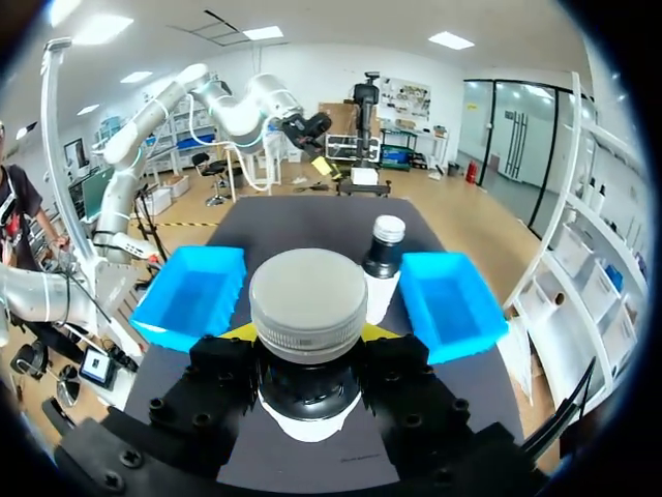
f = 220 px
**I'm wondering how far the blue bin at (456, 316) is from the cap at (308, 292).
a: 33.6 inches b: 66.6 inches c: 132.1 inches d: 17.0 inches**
d

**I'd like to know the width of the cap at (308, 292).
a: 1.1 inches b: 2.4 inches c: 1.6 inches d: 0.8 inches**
c

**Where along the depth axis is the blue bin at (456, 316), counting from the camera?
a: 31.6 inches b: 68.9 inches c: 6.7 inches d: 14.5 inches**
d

